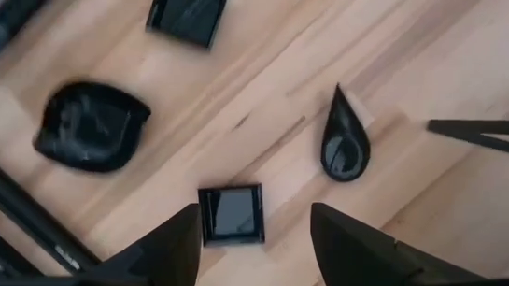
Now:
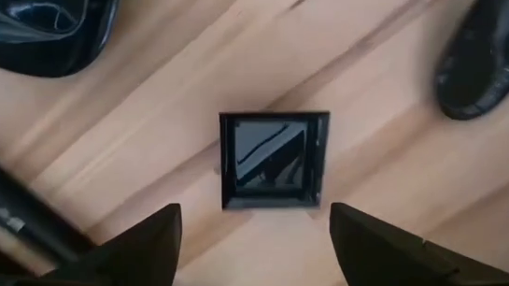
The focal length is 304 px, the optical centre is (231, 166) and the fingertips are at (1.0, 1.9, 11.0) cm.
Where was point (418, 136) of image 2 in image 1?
[323, 194]
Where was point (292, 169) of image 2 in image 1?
[247, 220]
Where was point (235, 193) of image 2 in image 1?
[211, 237]
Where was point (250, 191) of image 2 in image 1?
[222, 235]
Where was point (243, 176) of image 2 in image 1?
[215, 226]
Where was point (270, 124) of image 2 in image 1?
[230, 193]
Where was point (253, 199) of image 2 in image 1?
[224, 240]
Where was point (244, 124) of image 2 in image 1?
[214, 194]
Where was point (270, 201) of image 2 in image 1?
[236, 241]
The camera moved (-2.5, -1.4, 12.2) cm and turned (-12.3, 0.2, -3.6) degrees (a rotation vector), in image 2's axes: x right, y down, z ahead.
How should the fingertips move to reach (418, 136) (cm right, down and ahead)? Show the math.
In image 1: (323, 194)
Lens distortion: small
With the camera's turn undone = (323, 194) rotated by (12.3, -0.2, 3.6) degrees = (322, 134)
Disparity in x = 322 - 418 = -96 px
Pixels from centre = 322 - 231 = 91 px
Depth = (focal length * move right - pixels from centre * move ahead) / disparity = (304 * (-2.5) - 91 * 12.2) / (-96) = (-760 - 1110.2) / (-96) = -1870.2 / (-96) = 19.5 cm
Right of the camera ~ 12.2 cm
Down from the camera ~ -1.9 cm
Offset = (right, down, depth) - fingertips = (12.2, -1.9, 19.5) - (1.0, 1.9, 11.0) = (11.2, -3.8, 8.5) cm
Between the fingers? no
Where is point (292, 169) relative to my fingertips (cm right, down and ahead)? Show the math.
In image 1: (247, 220)
Lens distortion: small
With the camera's turn undone = (247, 220) rotated by (12.3, -0.2, 3.6) degrees = (244, 155)
Disparity in x = 244 - 292 = -48 px
Pixels from centre = 244 - 231 = 13 px
Depth = (focal length * move right - pixels from centre * move ahead) / disparity = (304 * (-2.5) - 13 * 12.2) / (-48) = (-760 - 158.6) / (-48) = -918.6 / (-48) = 19.1 cm
Right of the camera = (x - centre x) * depth / focal length = (292 - 231) * 19.1 / 304 = 3.8 cm
Down from the camera = (y - centre y) * depth / focal length = (169 - 166) * 19.1 / 304 = 0.2 cm
Offset = (right, down, depth) - fingertips = (3.8, 0.2, 19.1) - (1.0, 1.9, 11.0) = (2.8, -1.7, 8.1) cm
Between the fingers? no
